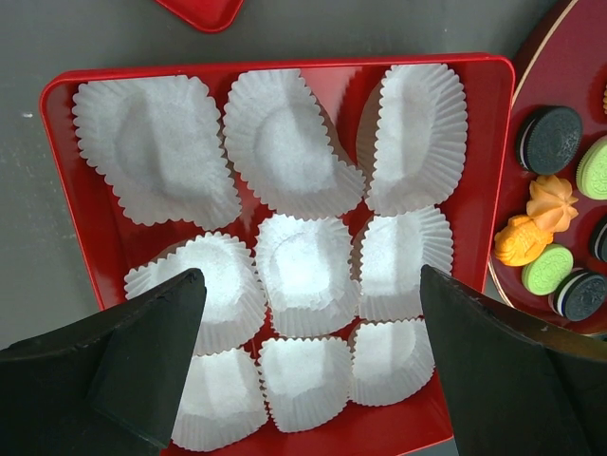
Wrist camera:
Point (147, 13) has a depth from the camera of 177 mm.
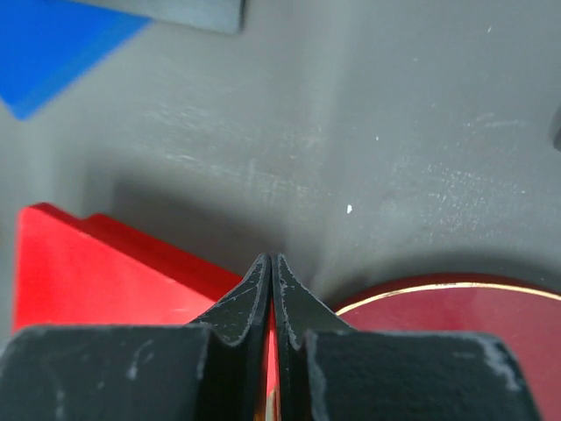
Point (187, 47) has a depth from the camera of 222 mm.
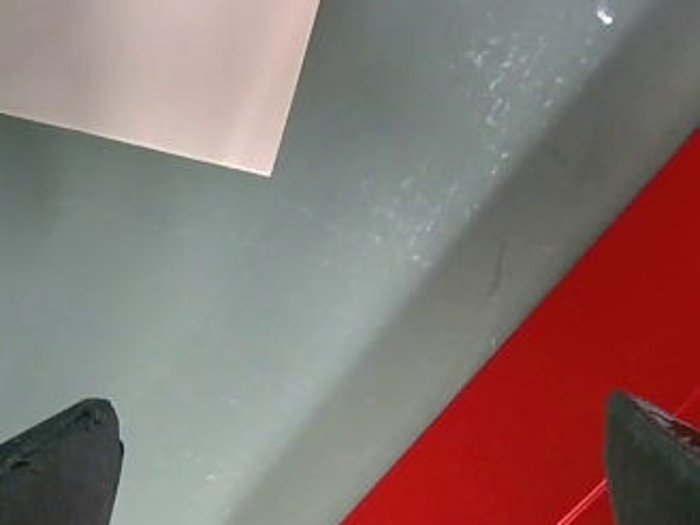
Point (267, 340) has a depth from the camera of 200 mm.
